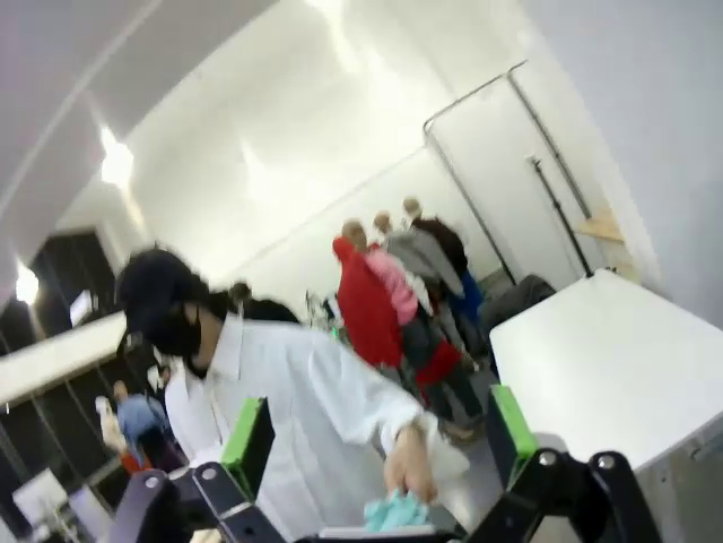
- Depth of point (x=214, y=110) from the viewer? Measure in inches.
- Point (x=214, y=110) sits about 226.2 in away.
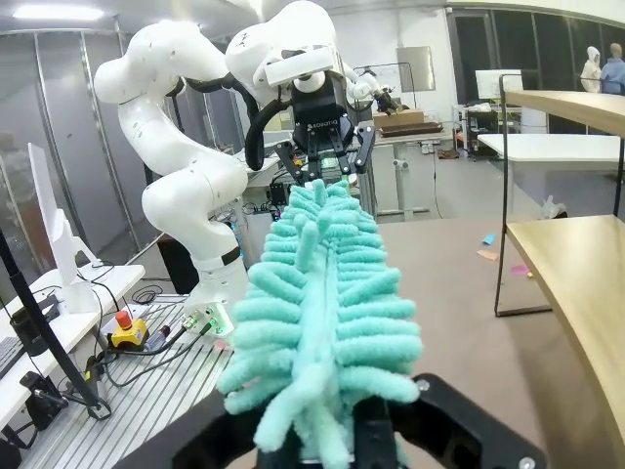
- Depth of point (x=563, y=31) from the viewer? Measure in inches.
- Point (x=563, y=31) sits about 167.3 in away.
